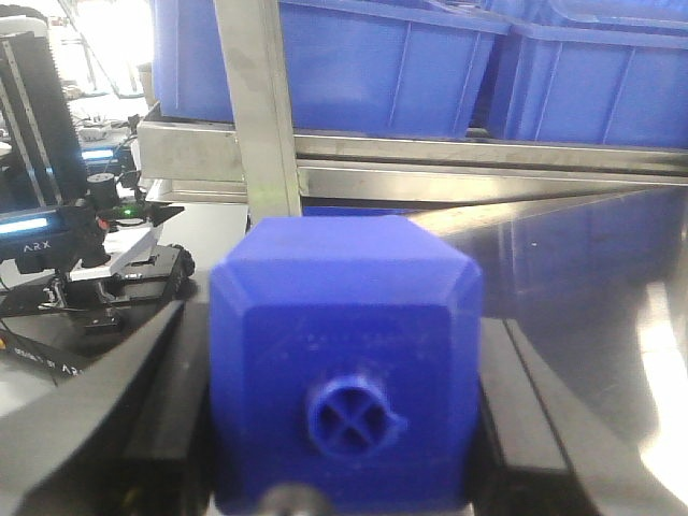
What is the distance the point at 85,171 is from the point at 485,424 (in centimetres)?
130.8

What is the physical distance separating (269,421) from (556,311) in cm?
45.5

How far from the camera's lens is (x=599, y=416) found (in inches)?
14.85

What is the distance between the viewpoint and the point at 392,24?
2.242ft

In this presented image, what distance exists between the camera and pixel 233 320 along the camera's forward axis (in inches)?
3.06

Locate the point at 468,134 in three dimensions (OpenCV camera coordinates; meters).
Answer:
(0.203, -0.146, 0.789)

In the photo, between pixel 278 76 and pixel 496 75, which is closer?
pixel 278 76

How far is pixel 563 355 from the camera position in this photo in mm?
433

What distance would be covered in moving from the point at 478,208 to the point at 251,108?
1.011 ft

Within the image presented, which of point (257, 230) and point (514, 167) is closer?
point (257, 230)

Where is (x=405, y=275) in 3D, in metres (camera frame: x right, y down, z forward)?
(0.012, 0.007, 0.082)

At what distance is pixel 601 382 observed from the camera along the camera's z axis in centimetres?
40.4

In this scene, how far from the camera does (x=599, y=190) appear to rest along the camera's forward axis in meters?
0.699

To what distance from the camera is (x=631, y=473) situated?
0.226ft

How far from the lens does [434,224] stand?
64.0 cm

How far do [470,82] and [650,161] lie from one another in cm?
26.6

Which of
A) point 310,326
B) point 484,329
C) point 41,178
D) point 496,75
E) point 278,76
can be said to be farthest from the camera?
point 41,178

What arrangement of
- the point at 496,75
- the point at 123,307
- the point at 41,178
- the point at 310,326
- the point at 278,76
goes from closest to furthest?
the point at 310,326, the point at 278,76, the point at 496,75, the point at 41,178, the point at 123,307

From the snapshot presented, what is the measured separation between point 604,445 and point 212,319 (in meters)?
0.061

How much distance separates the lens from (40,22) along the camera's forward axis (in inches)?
44.09

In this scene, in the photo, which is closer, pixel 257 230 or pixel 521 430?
pixel 521 430

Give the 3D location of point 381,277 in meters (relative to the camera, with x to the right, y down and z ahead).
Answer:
(0.008, 0.007, 0.082)

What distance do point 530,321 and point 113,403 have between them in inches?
17.69
